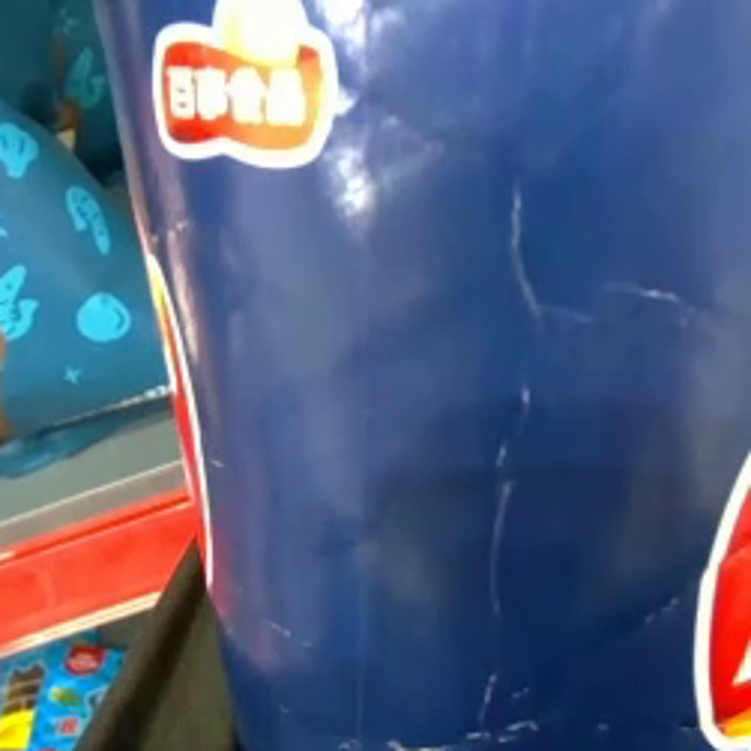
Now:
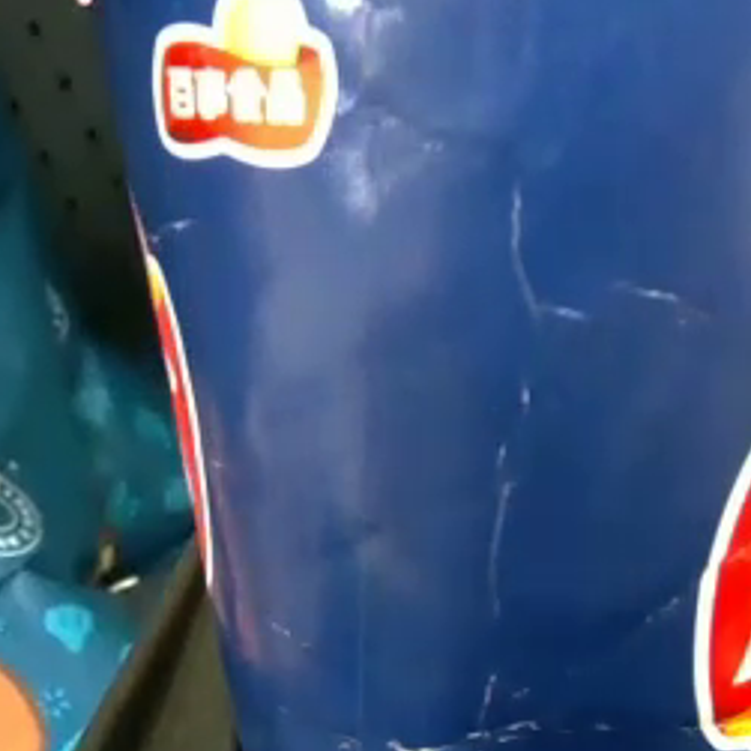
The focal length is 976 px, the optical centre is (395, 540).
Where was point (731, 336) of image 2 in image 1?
on the gripper
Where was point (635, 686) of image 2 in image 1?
on the gripper
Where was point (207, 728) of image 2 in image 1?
on the gripper
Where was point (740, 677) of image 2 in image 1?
on the gripper
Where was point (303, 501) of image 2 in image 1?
on the gripper
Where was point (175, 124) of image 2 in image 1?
on the gripper
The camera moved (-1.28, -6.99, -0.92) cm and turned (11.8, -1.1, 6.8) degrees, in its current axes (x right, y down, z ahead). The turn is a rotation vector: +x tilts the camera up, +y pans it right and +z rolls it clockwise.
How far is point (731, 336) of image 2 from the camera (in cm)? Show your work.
In image 1: it moves with the camera, so can't triangulate
Depth by eye ≈ 4.5 cm
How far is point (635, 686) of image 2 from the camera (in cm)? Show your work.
In image 1: it moves with the camera, so can't triangulate
Depth by eye ≈ 5.6 cm
